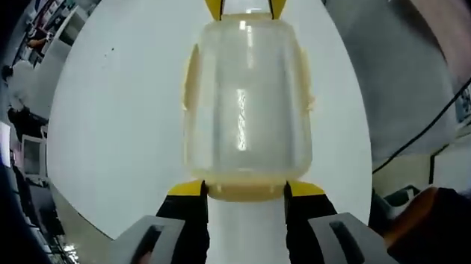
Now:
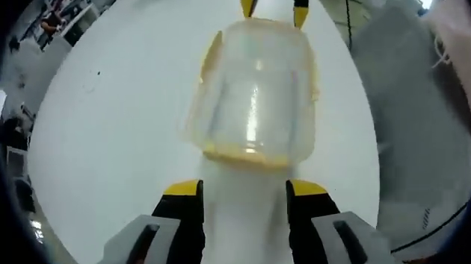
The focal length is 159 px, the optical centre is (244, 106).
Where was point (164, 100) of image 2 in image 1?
[181, 46]
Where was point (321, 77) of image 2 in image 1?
[296, 15]
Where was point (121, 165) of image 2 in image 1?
[151, 102]
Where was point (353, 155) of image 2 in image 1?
[330, 62]
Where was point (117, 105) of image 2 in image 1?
[140, 63]
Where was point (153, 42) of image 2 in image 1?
[159, 14]
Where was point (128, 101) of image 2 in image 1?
[150, 56]
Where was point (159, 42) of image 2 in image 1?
[165, 12]
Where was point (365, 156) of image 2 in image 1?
[341, 64]
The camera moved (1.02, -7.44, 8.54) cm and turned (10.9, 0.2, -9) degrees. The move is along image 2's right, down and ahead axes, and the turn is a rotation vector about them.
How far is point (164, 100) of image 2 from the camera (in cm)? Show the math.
In image 1: (181, 46)
Lens distortion: too large to triangulate
Depth ≈ 22.4 cm
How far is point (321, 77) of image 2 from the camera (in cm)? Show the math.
In image 1: (296, 15)
Lens distortion: too large to triangulate
Depth ≈ 24.0 cm
